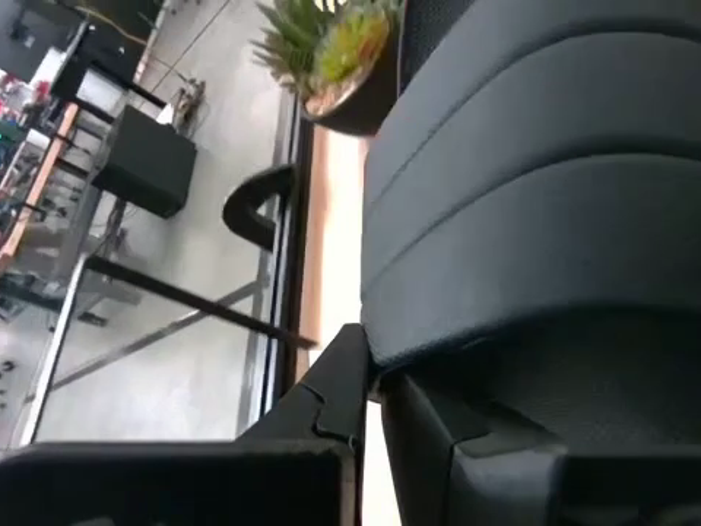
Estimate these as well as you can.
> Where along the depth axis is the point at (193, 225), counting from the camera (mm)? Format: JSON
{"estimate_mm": 3220}
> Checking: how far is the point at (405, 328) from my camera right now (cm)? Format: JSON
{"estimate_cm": 8.3}
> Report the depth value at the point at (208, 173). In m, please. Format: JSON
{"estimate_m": 3.430}
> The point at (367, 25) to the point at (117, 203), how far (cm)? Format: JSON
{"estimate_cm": 365.9}
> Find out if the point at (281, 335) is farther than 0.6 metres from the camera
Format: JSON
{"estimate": false}
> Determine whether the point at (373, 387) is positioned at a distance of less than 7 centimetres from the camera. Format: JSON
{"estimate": false}
